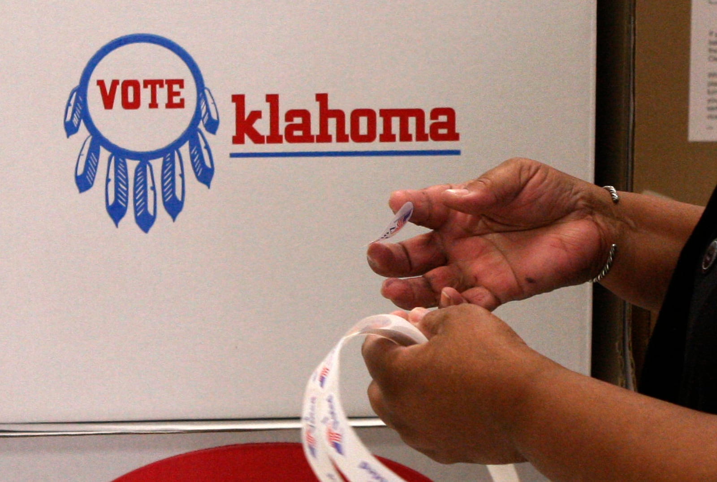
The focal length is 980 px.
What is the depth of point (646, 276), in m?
0.646
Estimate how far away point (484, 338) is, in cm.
50.9
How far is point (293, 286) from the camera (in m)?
0.707
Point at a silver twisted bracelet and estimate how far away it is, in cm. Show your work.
Pixel: (611, 246)
Endpoints: (601, 280), (614, 187)
Apparent size = sqrt((614 - 601)^2 + (280 - 187)^2) = 94 px
Actual size: about 6.2 cm
Distance = focal length * actual size / apparent size = 980 * 6.2 / 94 = 64.6 cm
